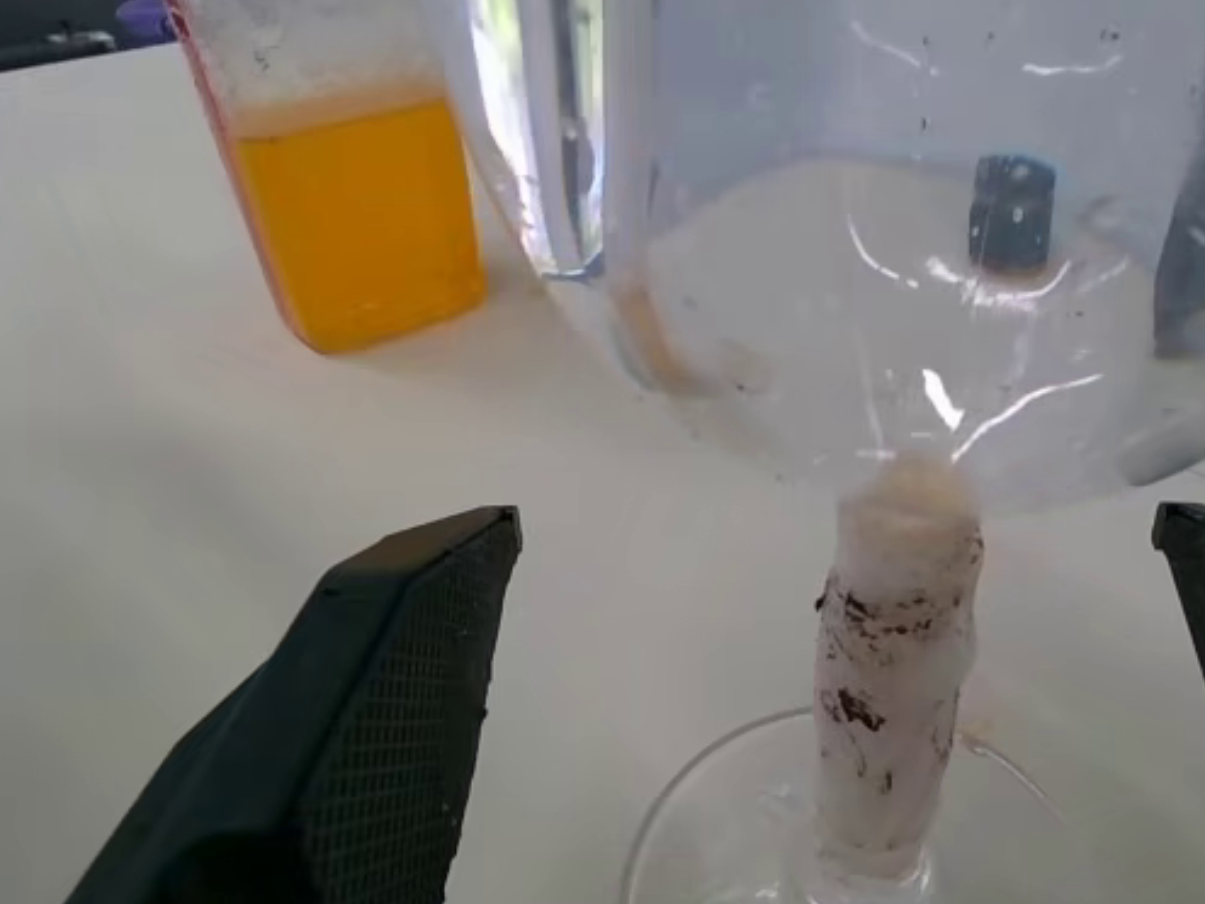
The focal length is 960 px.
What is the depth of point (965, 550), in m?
0.074
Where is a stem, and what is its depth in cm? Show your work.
Position in the image: (897, 635)
Edge pixels: (817, 667), (960, 680)
Span in pixels = √((960 − 817)² + (680 − 667)²) = 144 px
Actual span ≈ 1.3 cm
Depth = focal length × actual span ÷ span in pixels = 960 × 1.3 ÷ 144 = 8.7 cm
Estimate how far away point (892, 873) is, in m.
0.127
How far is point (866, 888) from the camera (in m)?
0.138
